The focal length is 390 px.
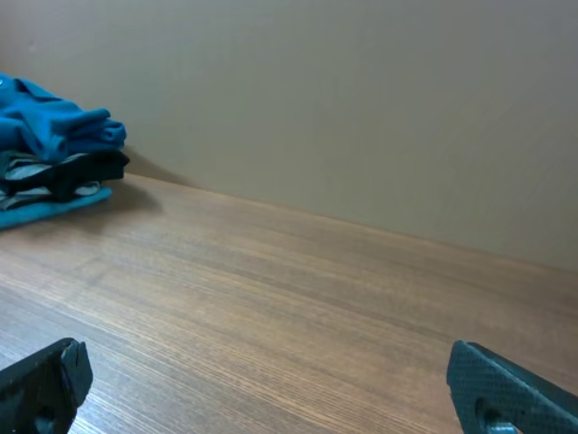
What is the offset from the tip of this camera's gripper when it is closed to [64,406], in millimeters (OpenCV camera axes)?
(-45, 7, -12)

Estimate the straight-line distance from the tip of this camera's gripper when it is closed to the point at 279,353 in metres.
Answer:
0.284

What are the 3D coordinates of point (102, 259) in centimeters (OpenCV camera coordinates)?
(-23.8, 5.5, 48.7)

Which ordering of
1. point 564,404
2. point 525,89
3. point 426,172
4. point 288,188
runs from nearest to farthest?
point 564,404 → point 525,89 → point 426,172 → point 288,188

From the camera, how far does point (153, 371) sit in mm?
330

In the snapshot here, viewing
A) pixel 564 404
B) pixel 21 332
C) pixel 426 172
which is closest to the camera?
pixel 564 404

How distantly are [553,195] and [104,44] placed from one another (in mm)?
763

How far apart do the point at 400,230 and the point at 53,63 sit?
0.745 m

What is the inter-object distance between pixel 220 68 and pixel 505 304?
524 mm

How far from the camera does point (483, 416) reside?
0.085 m

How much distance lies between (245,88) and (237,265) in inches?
11.74

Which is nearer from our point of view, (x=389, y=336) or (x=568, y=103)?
(x=389, y=336)

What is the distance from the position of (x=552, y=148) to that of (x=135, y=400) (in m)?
0.544

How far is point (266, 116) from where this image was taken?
63.1 cm

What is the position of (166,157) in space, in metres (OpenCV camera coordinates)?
(-0.236, -0.115, 0.742)

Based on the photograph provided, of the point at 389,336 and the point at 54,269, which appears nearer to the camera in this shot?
the point at 389,336

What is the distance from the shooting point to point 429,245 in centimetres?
58.5

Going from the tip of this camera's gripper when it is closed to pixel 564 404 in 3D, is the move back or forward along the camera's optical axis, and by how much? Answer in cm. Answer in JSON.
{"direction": "back", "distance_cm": 2.9}

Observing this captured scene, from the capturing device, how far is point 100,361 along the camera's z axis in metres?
0.336

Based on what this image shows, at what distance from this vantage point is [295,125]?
61.8 centimetres

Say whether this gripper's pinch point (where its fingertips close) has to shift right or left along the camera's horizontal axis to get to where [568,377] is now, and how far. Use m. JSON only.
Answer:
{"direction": "right", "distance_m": 0.257}

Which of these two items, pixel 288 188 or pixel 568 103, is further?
pixel 288 188

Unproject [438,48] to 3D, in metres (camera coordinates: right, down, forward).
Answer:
(0.191, -0.215, 0.505)

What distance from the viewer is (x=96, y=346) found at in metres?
0.350

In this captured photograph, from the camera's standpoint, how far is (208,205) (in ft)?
2.193

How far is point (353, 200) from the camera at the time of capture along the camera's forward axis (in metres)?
0.631

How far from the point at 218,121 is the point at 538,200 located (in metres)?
0.494
